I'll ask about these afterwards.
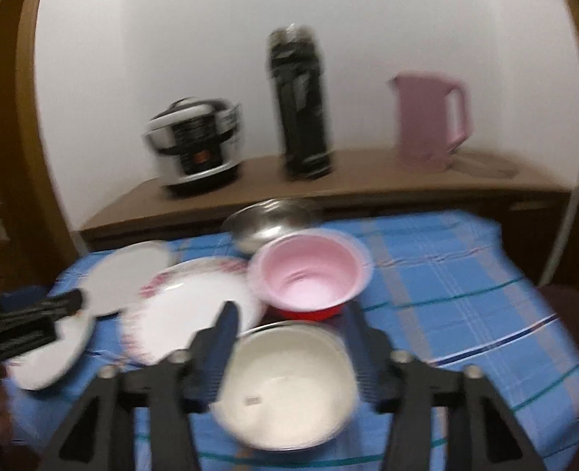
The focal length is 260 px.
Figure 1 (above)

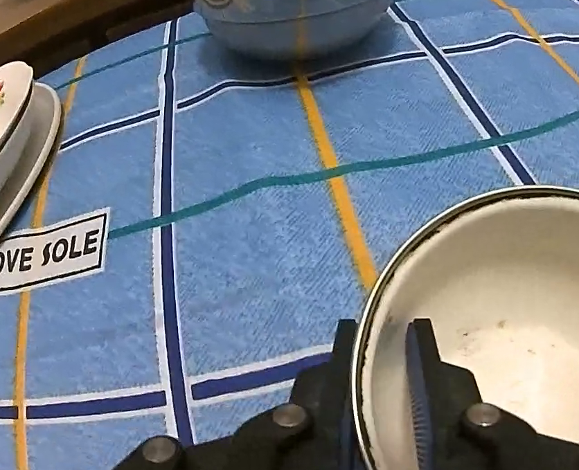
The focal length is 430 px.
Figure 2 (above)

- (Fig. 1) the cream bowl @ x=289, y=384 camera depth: 18.8 centimeters
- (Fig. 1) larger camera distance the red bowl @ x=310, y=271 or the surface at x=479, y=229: The surface at x=479, y=229
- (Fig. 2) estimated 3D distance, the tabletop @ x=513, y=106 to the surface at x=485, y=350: 13.3 centimeters
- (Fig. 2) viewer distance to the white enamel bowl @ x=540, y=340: 12.0 centimeters
